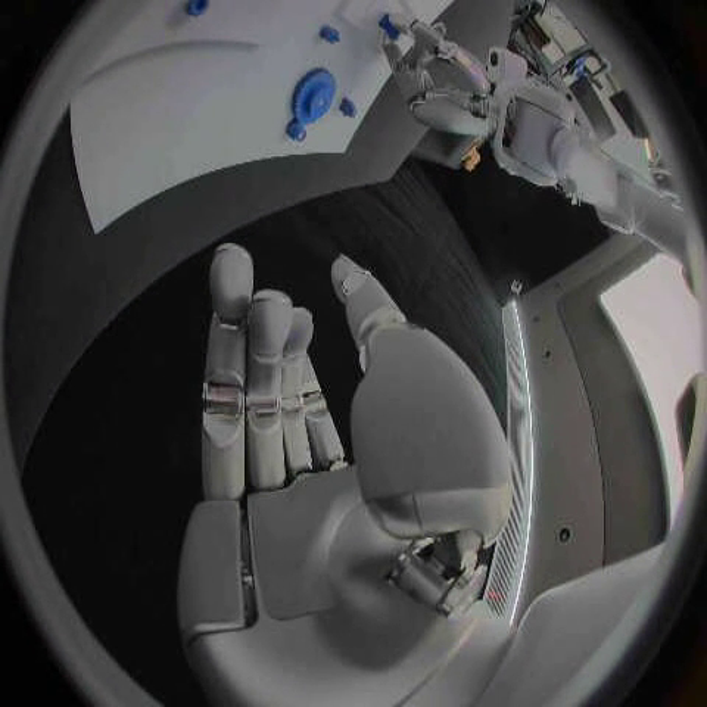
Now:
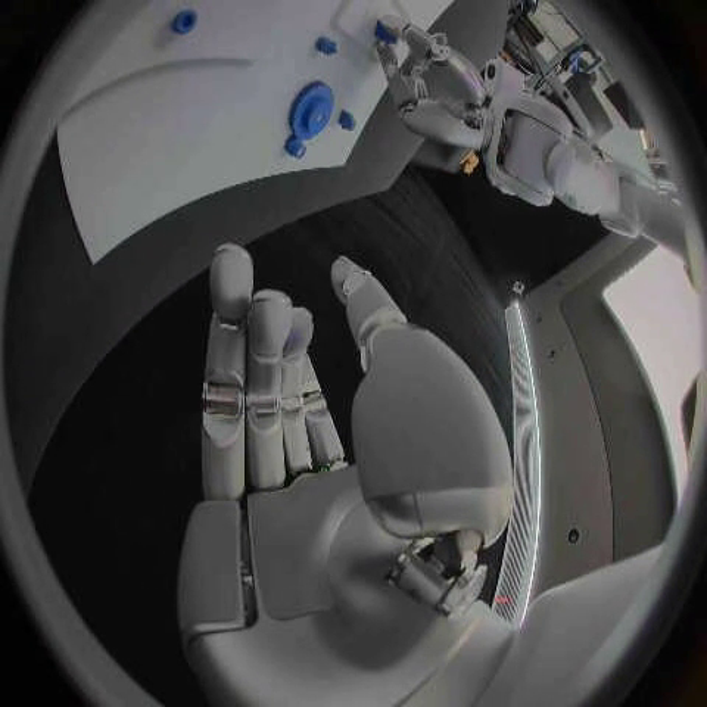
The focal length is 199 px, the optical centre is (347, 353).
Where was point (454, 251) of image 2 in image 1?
[453, 248]
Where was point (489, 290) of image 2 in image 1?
[488, 290]
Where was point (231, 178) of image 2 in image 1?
[233, 158]
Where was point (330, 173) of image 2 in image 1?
[330, 159]
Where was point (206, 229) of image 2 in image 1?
[207, 206]
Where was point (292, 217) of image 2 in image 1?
[291, 201]
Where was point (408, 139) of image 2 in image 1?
[411, 129]
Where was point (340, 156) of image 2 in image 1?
[341, 143]
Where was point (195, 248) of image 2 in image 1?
[194, 225]
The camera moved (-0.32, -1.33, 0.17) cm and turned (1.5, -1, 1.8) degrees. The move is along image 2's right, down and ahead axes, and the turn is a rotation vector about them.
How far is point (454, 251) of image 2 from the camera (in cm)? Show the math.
Match in image 1: (453, 248)
Lens distortion: too large to triangulate
Estimated depth ~ 180.2 cm
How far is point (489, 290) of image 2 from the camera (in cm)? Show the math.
Match in image 1: (488, 290)
Lens distortion: too large to triangulate
Estimated depth ~ 205.1 cm
